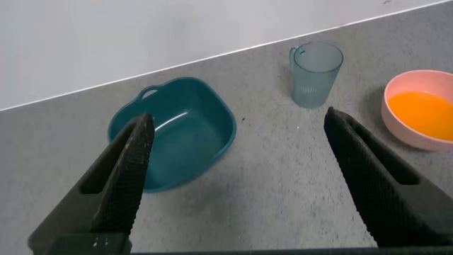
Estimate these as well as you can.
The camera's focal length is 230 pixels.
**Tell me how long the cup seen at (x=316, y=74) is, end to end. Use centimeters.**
Roughly 12.6 cm.

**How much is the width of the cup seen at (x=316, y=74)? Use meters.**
Close to 0.076 m.

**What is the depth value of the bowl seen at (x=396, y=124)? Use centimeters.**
It's about 35.7 cm away.

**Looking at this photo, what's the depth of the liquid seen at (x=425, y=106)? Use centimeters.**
I'd say 40.0 cm.

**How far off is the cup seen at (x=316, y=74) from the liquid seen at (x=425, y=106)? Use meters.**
Straight line: 0.206 m.

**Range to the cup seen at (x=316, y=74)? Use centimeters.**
The camera is 38.7 cm from the cup seen at (x=316, y=74).

